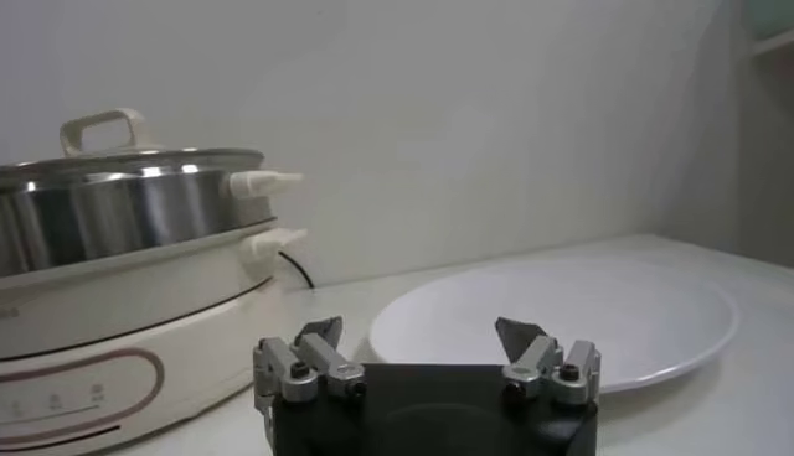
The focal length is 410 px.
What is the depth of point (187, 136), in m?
0.707
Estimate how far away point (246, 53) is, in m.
0.687
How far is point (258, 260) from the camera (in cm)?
38.4
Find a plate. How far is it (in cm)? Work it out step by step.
Pixel: (658, 317)
Endpoints: (390, 304), (731, 338)
Span in pixels = √((731 − 390)² + (338 − 304)²) = 343 px
Actual span ≈ 29.5 cm
Depth = focal length × actual span / span in pixels = 410 × 29.5 / 343 = 35.3 cm
